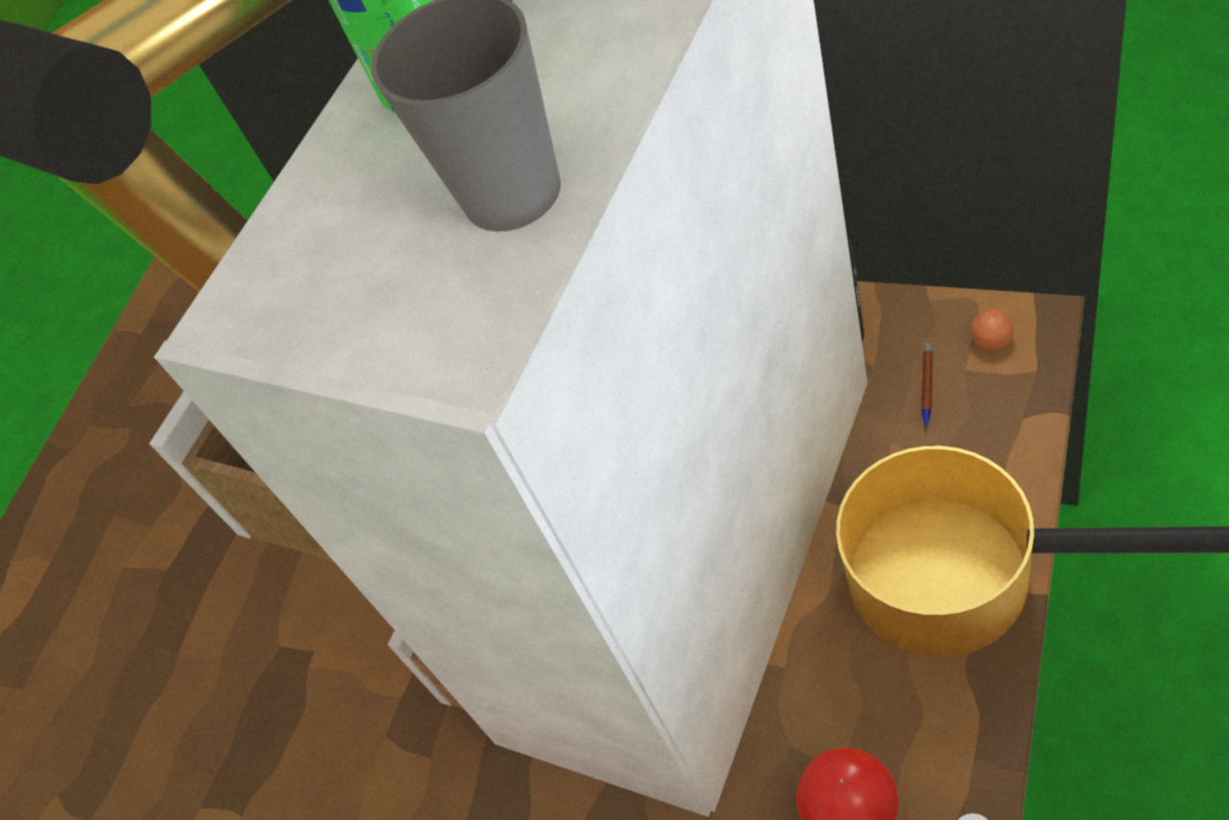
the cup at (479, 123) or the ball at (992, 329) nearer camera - the cup
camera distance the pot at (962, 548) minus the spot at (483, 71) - 517 mm
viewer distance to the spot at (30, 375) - 2924 mm
